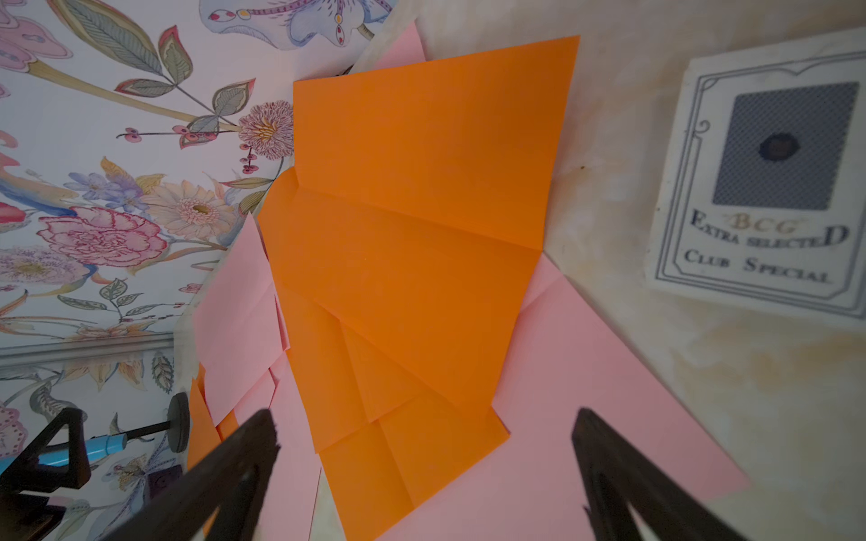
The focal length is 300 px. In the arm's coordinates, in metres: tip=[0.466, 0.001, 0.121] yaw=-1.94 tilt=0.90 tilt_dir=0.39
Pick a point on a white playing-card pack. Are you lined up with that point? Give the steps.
White playing-card pack: pixel (759, 188)
Spot straight below the gripper: (544, 376)
Error right in the image ≈ 0.090 m
Error up in the image ≈ 0.079 m
Image right, in the arm's axes = (cos(yaw), sin(yaw)) = (cos(-1.94), sin(-1.94)) = (-0.361, -0.933)
Image up, in the arm's axes = (-sin(yaw), cos(yaw)) = (0.933, -0.361)
Move = error right · image right + error up · image up = 0.090 · (-0.361, -0.933) + 0.079 · (0.933, -0.361) = (0.041, -0.112) m
Target = tip + move = (0.466, 0.001) + (0.041, -0.112) = (0.507, -0.111) m
Length of the move = √(0.041² + (-0.112)²) = 0.119 m
Lined up (within 0.02 m)? 0.119 ≥ 0.02, so no
